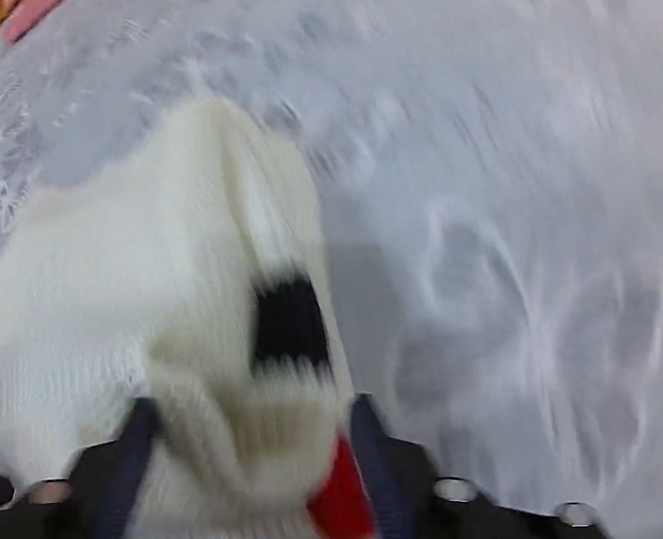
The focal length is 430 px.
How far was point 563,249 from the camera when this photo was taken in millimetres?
198

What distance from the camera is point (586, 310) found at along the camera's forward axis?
18.2 centimetres

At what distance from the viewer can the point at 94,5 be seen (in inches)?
25.15

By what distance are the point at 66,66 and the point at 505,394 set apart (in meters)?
0.688

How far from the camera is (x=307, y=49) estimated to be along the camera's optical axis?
32.9 cm

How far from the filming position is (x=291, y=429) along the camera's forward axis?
5.81 inches

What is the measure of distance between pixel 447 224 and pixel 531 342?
0.074m

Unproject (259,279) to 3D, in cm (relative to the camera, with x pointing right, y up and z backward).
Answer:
(-2.8, -0.4, -17.0)

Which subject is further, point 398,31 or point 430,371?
point 398,31

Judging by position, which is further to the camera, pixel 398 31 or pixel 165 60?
pixel 165 60

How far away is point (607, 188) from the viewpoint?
204mm

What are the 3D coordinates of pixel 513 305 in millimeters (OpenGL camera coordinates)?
(87, -15, -195)

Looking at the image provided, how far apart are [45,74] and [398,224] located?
65.4cm

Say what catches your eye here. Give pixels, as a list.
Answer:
- red cuff (342,502)
- sweater (137,278)

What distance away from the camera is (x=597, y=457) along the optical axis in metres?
0.152

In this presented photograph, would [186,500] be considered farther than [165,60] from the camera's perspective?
No

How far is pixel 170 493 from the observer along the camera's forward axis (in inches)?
5.13

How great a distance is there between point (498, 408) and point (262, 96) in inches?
10.58
